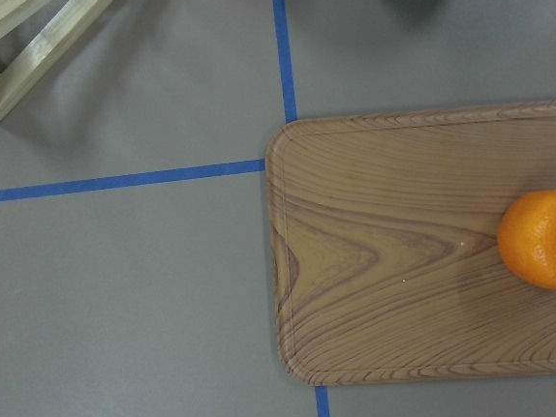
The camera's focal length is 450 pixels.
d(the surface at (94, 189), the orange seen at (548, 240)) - 35.4 cm
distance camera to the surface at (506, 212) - 35.4 cm
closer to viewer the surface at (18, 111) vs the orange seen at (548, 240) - the orange seen at (548, 240)
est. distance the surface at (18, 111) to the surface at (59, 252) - 12.6 cm
